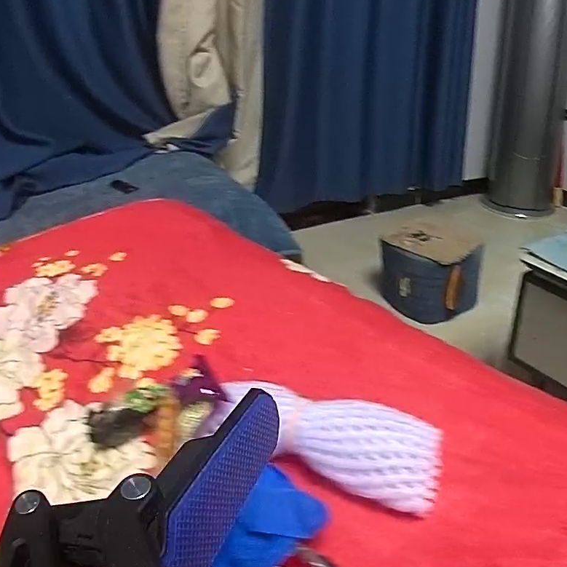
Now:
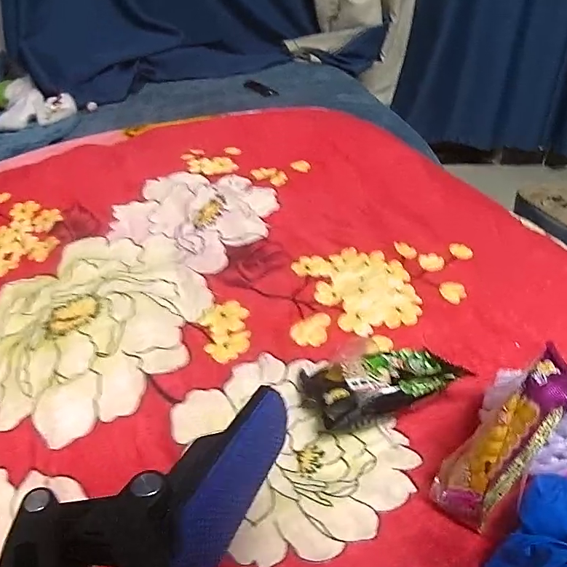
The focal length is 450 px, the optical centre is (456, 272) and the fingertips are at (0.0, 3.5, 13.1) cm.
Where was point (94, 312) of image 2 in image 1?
out of view
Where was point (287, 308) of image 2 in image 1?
[88, 368]
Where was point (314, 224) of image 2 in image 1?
[118, 302]
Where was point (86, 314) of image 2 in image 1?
out of view
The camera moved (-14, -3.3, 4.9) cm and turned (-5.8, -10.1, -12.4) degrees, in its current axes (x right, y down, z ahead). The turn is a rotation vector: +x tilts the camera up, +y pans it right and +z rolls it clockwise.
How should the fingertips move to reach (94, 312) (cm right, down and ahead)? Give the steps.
Match in image 1: out of view, so can't triangulate
Depth by eye ≈ 19.2 cm
Right of the camera ≈ -20.4 cm
Down from the camera ≈ 2.3 cm
Offset = (right, down, depth) - fingertips = (-20.4, 2.3, 19.2) - (0.0, 3.5, 13.1) = (-20.4, -1.2, 6.1) cm
Would closing now pinch that exact spot? no
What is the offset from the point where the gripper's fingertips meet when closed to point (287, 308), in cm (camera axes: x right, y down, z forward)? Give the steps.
Match in image 1: (88, 368)
Lens distortion: too large to triangulate
Depth by eye ≈ 25.1 cm
Right of the camera ≈ -9.9 cm
Down from the camera ≈ 2.1 cm
Offset = (right, down, depth) - fingertips = (-9.9, 2.1, 25.1) - (0.0, 3.5, 13.1) = (-9.9, -1.4, 12.0) cm
Would closing now pinch that exact spot? no
